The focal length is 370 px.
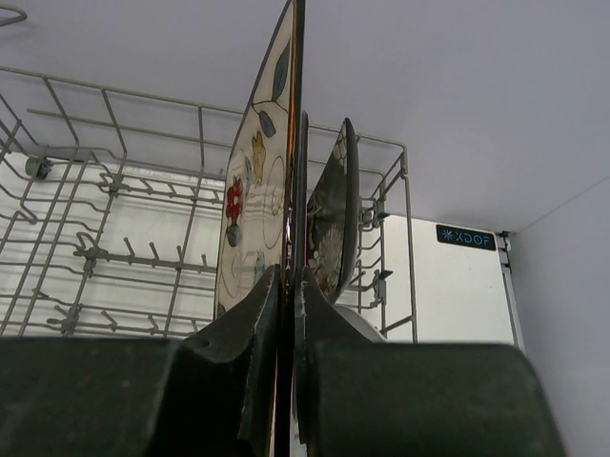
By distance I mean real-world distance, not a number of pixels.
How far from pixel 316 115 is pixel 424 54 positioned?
138mm

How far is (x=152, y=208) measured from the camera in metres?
0.531

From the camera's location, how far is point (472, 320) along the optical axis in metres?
0.575

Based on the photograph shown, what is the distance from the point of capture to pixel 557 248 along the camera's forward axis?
0.576 m

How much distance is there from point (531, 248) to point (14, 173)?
788mm

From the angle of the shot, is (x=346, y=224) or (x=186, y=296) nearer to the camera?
(x=346, y=224)

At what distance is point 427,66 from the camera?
378mm

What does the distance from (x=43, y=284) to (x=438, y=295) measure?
21.55 inches

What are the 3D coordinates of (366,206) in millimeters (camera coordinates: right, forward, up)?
(93, 571, 43)

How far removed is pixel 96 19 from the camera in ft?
1.157

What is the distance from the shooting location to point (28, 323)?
1.434 feet

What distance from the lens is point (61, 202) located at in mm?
492

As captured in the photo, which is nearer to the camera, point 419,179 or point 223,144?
point 223,144

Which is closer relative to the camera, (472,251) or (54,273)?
(54,273)

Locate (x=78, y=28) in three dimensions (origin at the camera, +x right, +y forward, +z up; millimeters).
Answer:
(-222, 362, 202)

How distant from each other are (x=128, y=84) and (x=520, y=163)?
50.5cm

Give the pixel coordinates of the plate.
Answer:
(250, 195)

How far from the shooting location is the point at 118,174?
20.42 inches
